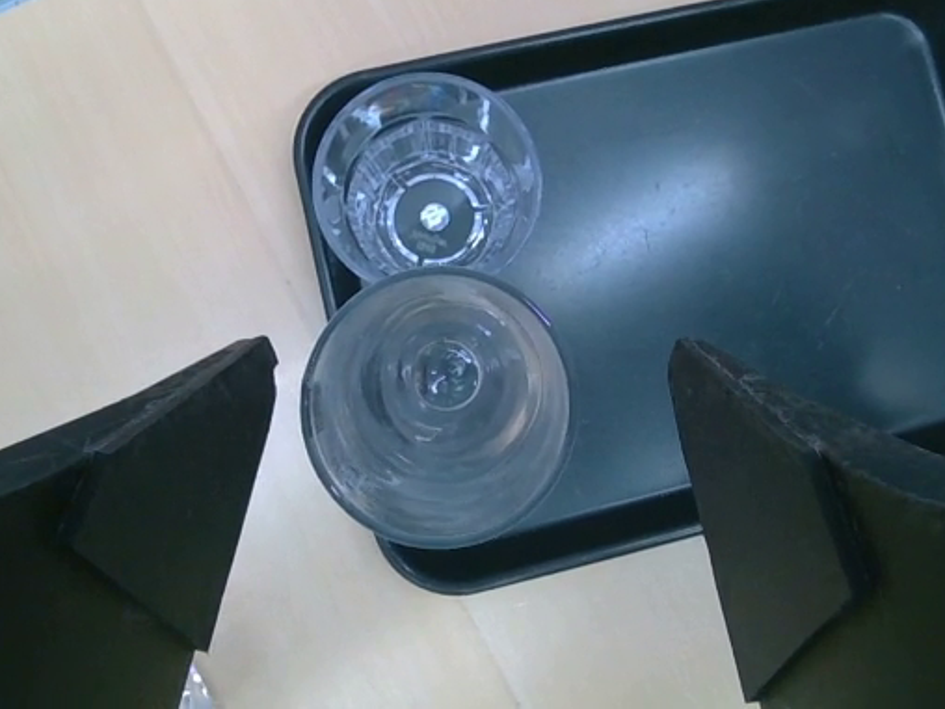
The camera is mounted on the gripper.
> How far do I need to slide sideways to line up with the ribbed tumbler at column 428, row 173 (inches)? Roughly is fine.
1 inch to the left
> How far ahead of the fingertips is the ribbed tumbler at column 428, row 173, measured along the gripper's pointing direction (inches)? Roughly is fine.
7 inches
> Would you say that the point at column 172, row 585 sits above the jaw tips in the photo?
no
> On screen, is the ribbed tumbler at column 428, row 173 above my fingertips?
yes
